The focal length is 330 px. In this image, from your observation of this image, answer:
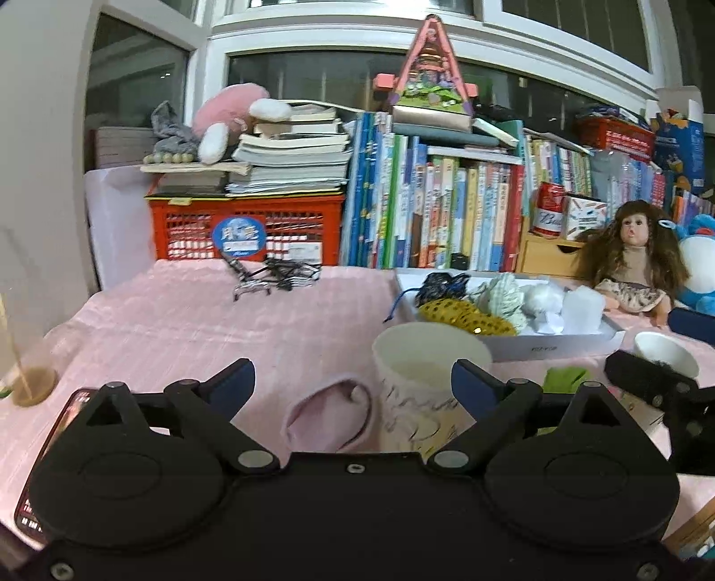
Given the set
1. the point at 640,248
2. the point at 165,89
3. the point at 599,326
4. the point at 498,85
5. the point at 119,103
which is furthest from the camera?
the point at 498,85

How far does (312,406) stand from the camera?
0.677ft

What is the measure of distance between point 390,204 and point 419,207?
0.061 meters

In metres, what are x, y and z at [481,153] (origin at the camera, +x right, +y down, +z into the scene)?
(0.249, -0.254, 0.596)

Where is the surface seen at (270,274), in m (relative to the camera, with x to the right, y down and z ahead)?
(-0.147, -0.013, 0.559)

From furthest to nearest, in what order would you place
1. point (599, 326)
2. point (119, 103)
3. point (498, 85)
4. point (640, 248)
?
point (498, 85), point (640, 248), point (119, 103), point (599, 326)

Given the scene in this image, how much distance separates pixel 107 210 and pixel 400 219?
0.547 m

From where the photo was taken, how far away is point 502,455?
0.185 feet

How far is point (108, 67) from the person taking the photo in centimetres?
36.6

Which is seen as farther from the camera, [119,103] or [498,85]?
[498,85]

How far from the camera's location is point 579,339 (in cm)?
33.6

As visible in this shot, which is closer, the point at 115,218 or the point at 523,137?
the point at 115,218

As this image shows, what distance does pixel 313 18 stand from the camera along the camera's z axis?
0.632m

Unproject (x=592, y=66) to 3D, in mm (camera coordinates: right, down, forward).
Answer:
(666, -608, 609)

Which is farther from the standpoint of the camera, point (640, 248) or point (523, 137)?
point (523, 137)

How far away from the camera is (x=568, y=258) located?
640 millimetres

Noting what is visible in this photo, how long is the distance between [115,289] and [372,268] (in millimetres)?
480

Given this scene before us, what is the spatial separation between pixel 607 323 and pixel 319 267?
47.6 centimetres

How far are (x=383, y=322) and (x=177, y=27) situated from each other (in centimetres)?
76.8

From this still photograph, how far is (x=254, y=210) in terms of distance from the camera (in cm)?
57.8

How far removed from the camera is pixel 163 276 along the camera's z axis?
1.759ft

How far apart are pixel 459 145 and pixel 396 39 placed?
34.9 centimetres

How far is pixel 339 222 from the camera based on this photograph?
59.5 centimetres
